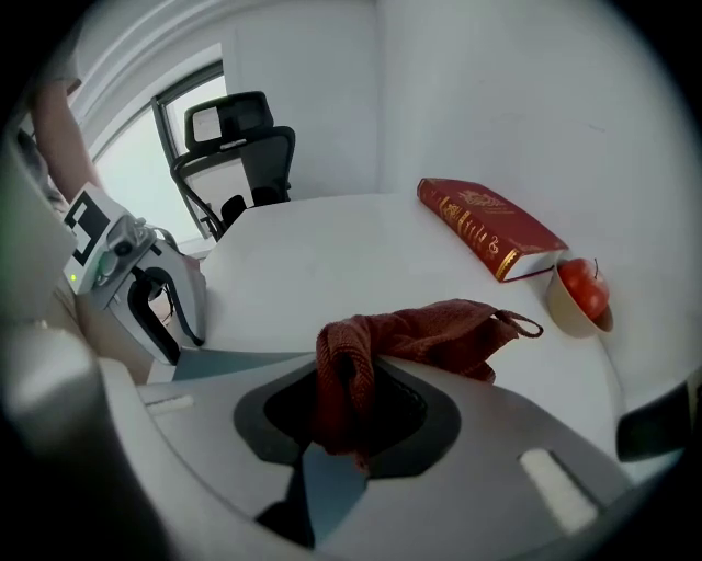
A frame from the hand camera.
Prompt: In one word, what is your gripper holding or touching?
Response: Cloth

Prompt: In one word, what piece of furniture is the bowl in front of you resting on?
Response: Table

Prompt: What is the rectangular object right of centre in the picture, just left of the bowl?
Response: It is a thick red book with gold lettering on its spine.

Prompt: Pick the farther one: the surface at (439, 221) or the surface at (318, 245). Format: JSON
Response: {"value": "surface at (439, 221)"}

